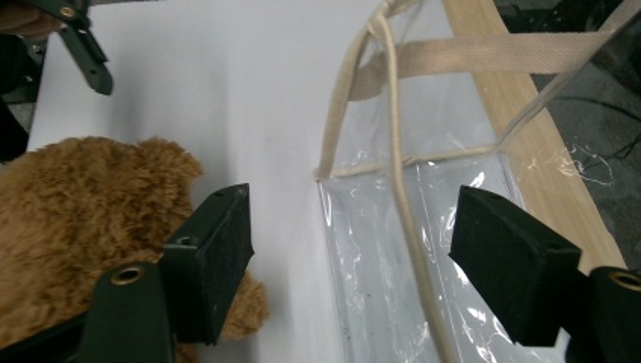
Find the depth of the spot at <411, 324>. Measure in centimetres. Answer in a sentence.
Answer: Relative to the camera, the spot at <411, 324> sits at a depth of 29 cm.
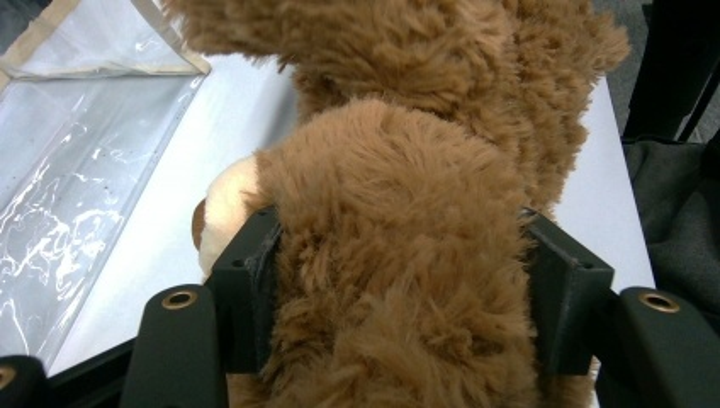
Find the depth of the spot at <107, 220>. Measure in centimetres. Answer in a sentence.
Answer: Relative to the camera, the spot at <107, 220> sits at a depth of 24 cm.
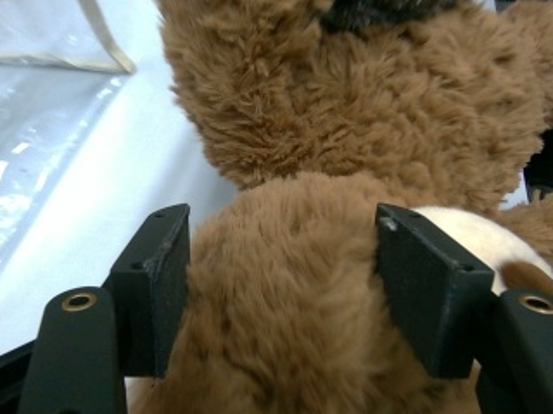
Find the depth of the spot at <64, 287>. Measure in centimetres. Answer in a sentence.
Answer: Relative to the camera, the spot at <64, 287> sits at a depth of 21 cm.
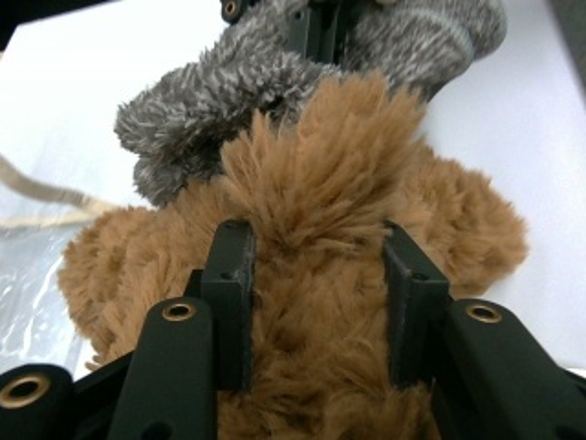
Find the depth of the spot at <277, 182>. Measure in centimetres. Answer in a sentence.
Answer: Relative to the camera, the spot at <277, 182> sits at a depth of 9 cm.
